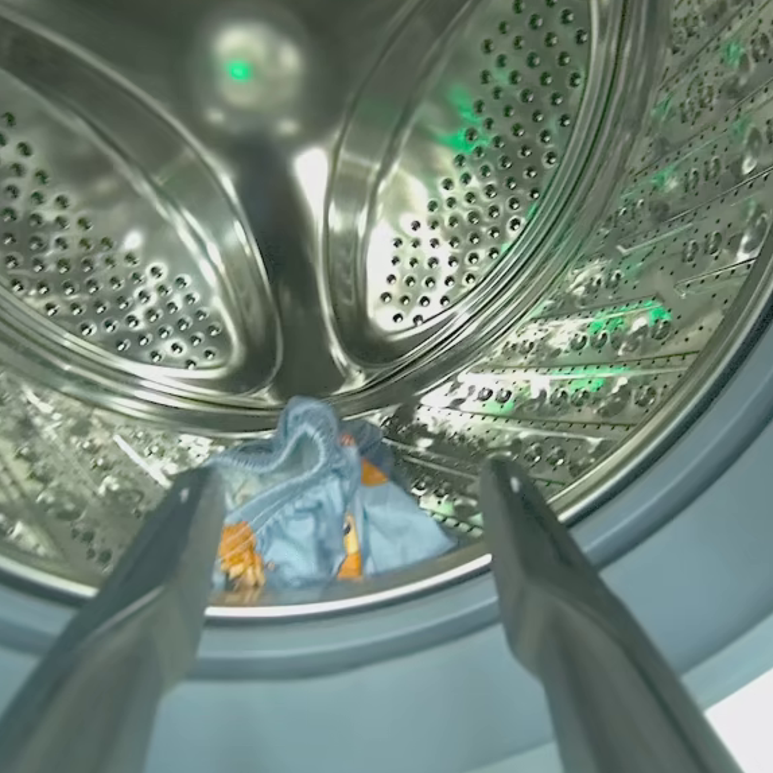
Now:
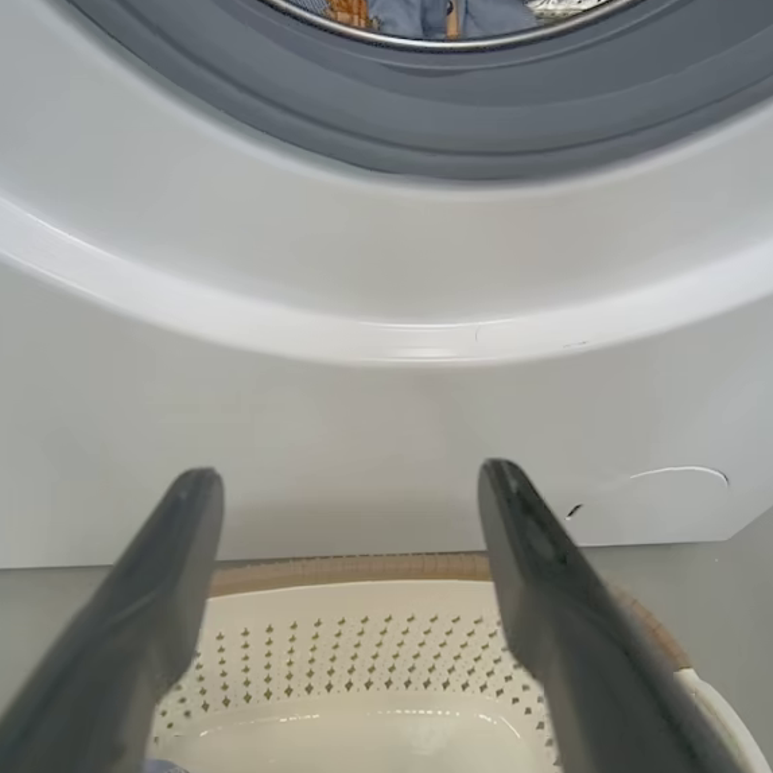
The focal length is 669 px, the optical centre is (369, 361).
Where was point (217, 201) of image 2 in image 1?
out of view
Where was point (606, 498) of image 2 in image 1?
out of view
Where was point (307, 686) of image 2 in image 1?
out of view
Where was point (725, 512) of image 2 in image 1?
out of view
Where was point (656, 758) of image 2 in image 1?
on the gripper
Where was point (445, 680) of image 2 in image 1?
out of view
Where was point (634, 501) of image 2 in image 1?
out of view
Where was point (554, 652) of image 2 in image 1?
on the gripper
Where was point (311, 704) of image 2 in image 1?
out of view
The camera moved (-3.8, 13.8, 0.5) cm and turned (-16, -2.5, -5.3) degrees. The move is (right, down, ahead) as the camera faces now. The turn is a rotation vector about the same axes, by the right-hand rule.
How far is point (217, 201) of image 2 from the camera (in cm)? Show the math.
Match in image 1: out of view, so can't triangulate
Depth by eye: about 22.4 cm
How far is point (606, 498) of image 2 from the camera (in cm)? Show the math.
Match in image 1: out of view, so can't triangulate
Depth by eye: about 40.9 cm
